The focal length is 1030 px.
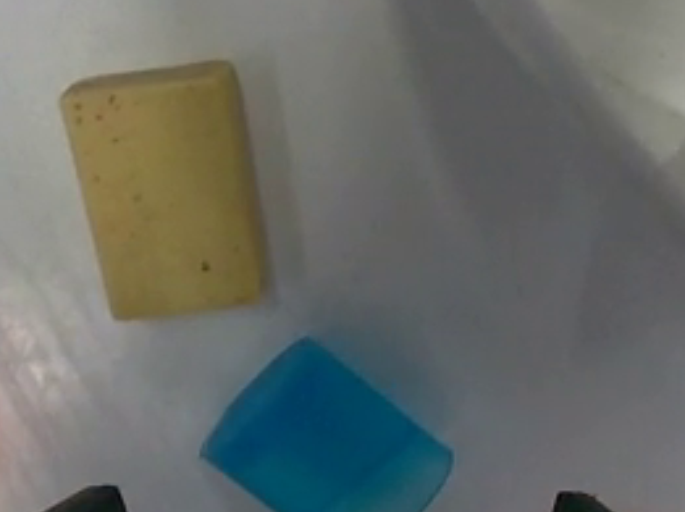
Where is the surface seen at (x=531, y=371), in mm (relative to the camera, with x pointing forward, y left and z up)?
(164, -30, -19)

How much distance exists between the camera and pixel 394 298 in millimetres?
159

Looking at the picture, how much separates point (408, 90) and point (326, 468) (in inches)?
2.29

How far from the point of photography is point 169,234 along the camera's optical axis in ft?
0.470

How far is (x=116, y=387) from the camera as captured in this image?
0.539 ft

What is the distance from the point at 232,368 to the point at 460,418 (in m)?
0.038

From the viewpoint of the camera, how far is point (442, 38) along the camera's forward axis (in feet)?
0.476

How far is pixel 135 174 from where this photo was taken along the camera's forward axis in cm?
14.0

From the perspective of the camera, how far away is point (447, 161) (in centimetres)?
15.1

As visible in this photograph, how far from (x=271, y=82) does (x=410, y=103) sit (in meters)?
0.020

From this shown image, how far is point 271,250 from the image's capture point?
0.156 metres

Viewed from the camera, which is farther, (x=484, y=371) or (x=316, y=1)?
(x=484, y=371)

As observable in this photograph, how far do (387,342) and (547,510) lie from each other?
0.043 meters

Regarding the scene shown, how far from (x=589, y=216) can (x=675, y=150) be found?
15 millimetres

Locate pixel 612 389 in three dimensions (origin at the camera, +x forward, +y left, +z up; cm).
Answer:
(16.5, -4.4, -2.2)

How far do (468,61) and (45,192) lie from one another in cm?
6.3

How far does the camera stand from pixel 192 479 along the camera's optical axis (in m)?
0.171

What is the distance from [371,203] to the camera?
0.154m

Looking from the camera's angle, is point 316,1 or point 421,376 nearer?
point 316,1

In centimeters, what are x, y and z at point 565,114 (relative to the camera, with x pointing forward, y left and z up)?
(14.9, -3.2, 2.0)
